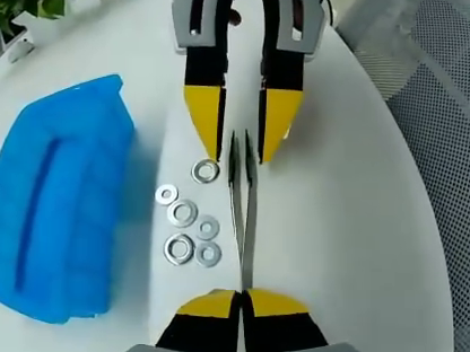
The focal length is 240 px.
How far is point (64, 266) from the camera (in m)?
0.084
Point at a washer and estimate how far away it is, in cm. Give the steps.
Location: (191, 217)
Opposite edges: (167, 213), (197, 213)
Size in pixels = 197 - 167 = 30 px
Actual size ~ 2.0 cm
Depth = focal length * actual size / size in pixels = 240 * 2.0 / 30 = 16.0 cm
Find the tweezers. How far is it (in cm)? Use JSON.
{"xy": [250, 218], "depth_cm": 14.6}
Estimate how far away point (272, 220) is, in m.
0.145
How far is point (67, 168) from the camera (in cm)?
17.0
